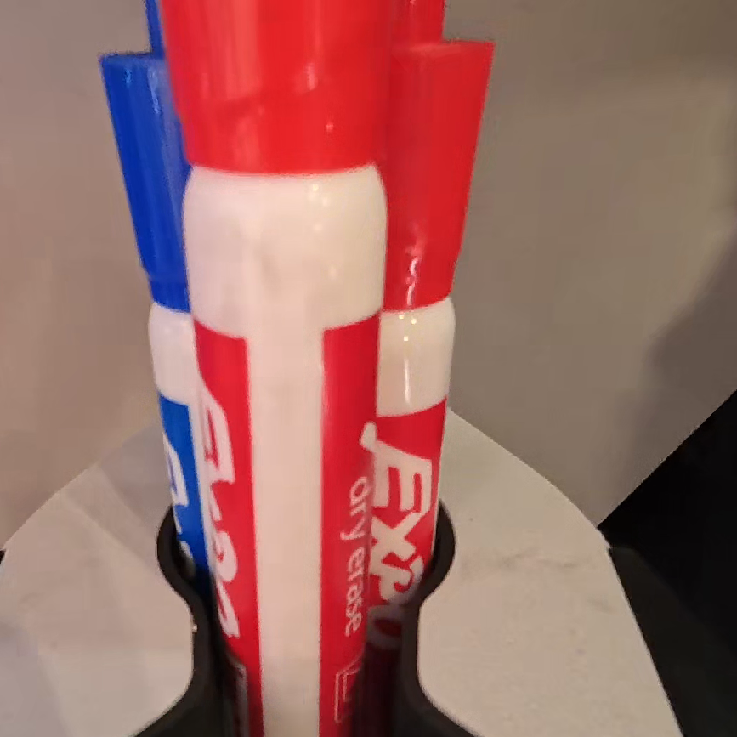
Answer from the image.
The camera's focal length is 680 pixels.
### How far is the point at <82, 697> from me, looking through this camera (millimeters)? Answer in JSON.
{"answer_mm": 65}

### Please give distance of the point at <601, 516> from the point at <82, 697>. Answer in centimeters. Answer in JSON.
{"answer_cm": 25.2}

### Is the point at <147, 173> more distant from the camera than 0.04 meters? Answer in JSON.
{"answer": true}

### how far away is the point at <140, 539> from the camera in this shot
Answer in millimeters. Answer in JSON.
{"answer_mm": 87}

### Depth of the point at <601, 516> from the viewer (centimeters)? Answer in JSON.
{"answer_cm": 28.3}

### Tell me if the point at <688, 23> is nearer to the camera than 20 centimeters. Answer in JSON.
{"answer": false}

